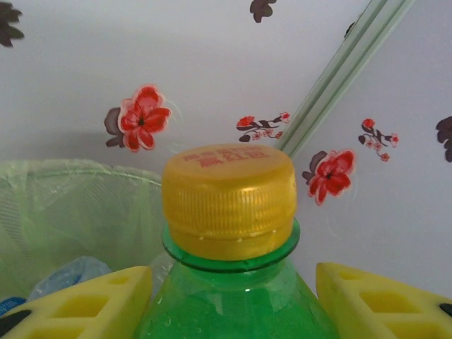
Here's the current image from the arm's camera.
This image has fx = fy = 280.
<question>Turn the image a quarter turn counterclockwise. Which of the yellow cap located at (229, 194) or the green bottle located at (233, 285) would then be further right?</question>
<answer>The green bottle</answer>
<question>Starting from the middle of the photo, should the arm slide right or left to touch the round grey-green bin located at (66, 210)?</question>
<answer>Left</answer>
